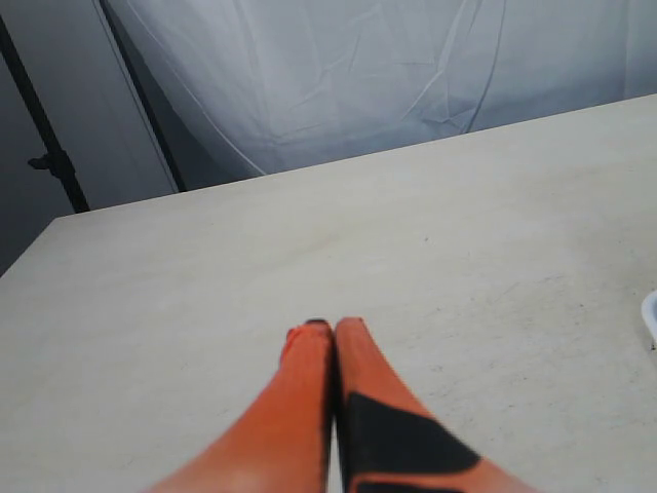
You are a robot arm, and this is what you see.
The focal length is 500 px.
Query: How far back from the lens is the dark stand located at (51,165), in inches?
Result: 30.7 inches
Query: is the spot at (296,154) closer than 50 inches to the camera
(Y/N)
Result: Y
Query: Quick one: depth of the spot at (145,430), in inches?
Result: 14.4 inches
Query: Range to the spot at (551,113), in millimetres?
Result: 770 millimetres
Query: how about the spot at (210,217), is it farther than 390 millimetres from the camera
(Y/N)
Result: Y
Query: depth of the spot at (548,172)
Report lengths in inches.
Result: 22.7 inches
